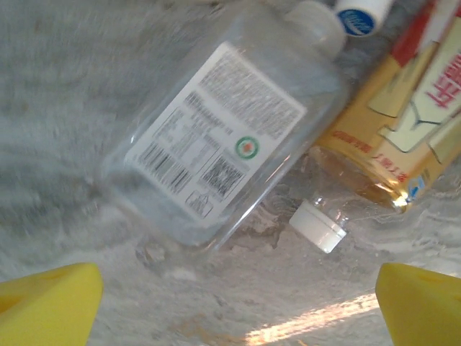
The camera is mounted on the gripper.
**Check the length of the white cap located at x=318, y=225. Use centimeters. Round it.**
approximately 3 centimeters

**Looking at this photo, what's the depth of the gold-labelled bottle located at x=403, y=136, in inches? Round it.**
approximately 5 inches

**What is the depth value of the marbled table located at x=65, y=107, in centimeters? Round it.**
approximately 21 centimeters

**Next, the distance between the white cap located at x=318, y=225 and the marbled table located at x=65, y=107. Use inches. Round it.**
approximately 8 inches

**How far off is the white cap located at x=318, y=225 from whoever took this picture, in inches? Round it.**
approximately 6 inches

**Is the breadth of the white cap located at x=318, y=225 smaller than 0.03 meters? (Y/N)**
Y

